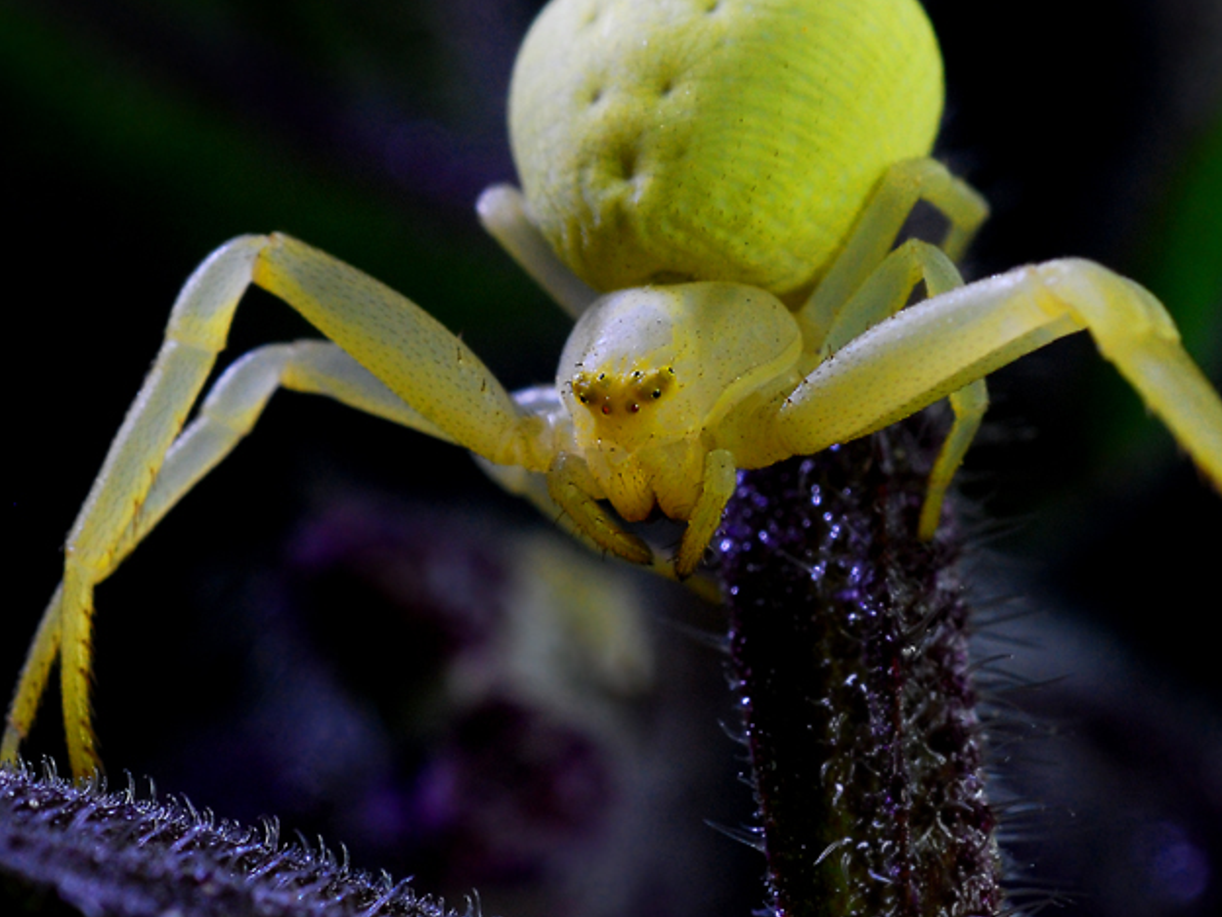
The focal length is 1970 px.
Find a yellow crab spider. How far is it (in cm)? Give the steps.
Location: (697, 296)
Endpoints: (169, 325), (1136, 286)
Size in pixels = sqrt((1136 - 169)^2 + (325 - 286)^2) = 968 px
Actual size: about 1.6 cm
Distance from the camera = focal length * actual size / size in pixels = 1970 * 1.6 / 968 = 3.3 cm
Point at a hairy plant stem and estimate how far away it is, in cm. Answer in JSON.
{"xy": [865, 751], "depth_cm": 2.8}
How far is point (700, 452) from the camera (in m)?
0.032
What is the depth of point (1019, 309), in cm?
2.9
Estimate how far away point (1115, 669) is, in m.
0.043
